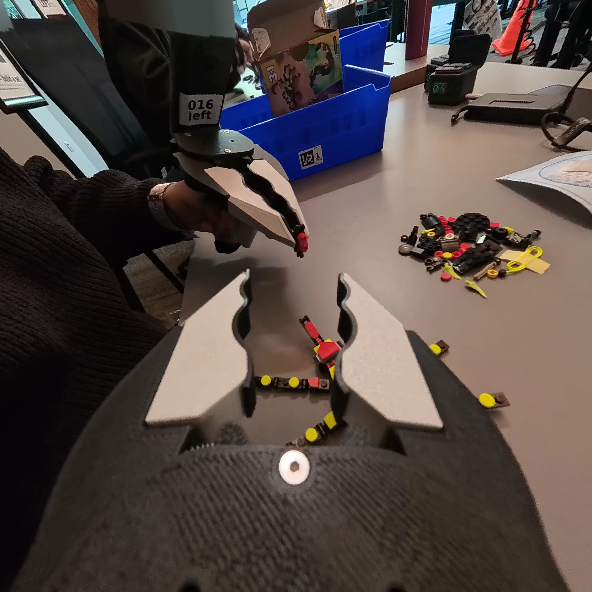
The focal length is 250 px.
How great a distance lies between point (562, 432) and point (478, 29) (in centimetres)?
376.2

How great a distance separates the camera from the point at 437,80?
0.498m

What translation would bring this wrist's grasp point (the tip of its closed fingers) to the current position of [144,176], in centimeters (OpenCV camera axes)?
(-60.8, -46.3, 84.3)

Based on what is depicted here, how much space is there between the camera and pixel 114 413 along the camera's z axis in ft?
0.207

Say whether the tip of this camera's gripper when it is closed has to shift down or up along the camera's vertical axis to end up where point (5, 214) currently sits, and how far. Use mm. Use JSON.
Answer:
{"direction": "up", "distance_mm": 48}

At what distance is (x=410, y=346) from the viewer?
0.084 metres

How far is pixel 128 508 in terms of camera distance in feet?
0.145

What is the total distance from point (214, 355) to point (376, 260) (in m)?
0.237

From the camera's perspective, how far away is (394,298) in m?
0.240

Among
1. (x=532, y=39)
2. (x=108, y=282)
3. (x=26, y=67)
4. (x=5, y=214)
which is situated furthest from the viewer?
(x=532, y=39)

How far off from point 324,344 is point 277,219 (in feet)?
0.353

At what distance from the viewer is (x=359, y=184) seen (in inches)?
15.50

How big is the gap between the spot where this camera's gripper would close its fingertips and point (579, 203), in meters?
0.326

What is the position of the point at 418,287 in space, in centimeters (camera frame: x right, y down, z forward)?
(11.9, -0.8, 24.1)

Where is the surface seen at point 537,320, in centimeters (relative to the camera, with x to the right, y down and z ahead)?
(18.9, 1.9, 19.4)

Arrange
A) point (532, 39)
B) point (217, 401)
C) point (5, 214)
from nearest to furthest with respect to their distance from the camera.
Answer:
point (217, 401) → point (5, 214) → point (532, 39)

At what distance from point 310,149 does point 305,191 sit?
7.2cm

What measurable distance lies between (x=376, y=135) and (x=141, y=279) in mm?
1743

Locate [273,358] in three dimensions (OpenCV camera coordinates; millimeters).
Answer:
(-21, 58, 229)

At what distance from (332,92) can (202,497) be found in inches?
23.42

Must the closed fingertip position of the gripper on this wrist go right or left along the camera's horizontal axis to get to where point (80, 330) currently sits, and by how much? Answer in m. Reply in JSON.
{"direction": "left", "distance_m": 0.182}

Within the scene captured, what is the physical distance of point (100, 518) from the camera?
0.046 metres

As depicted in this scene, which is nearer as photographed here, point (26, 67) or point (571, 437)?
point (571, 437)

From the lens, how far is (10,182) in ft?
0.699

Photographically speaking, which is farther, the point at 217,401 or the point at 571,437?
the point at 571,437

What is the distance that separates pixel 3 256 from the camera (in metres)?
0.181

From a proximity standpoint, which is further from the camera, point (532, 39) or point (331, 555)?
point (532, 39)
